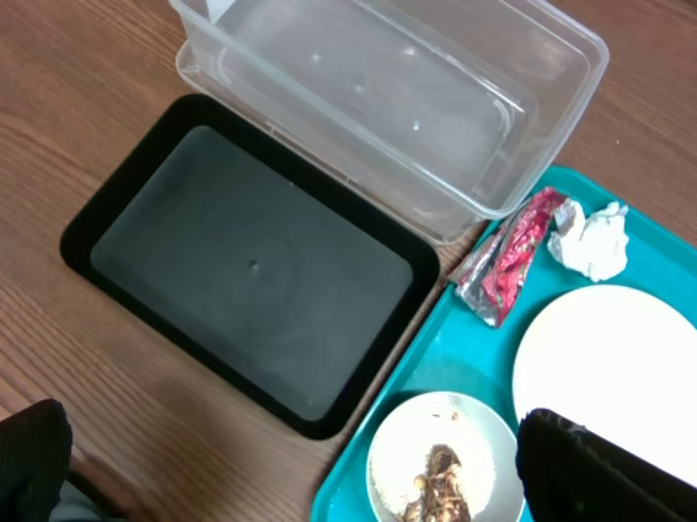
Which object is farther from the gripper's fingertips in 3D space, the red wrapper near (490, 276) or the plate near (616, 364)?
The plate.
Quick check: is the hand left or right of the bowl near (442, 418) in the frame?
Left.
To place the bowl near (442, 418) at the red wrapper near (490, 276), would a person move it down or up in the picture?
Up.
